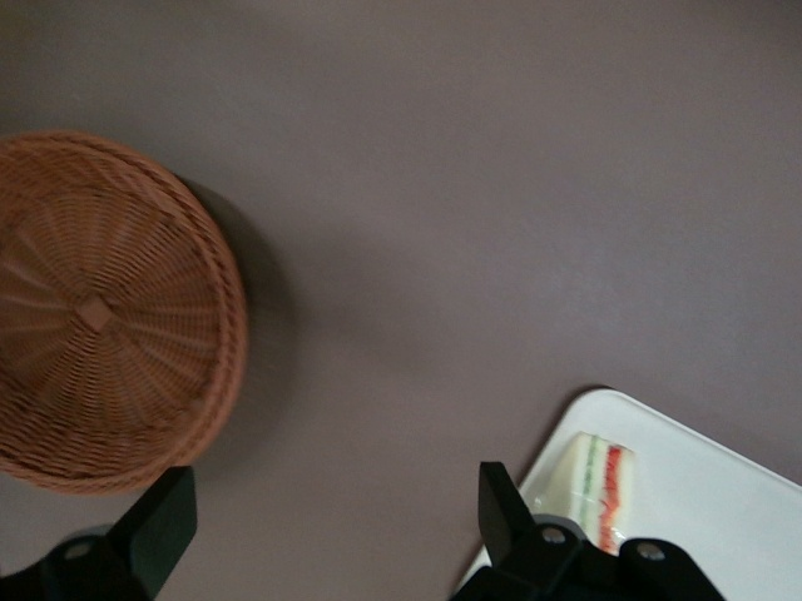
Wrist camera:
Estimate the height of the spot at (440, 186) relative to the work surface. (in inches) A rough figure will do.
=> 0 inches
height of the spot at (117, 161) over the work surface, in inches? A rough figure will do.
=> 2 inches
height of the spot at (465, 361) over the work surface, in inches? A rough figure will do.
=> 0 inches
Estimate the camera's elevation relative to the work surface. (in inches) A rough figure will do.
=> 16 inches
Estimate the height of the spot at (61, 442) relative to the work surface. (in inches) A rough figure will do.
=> 1 inch
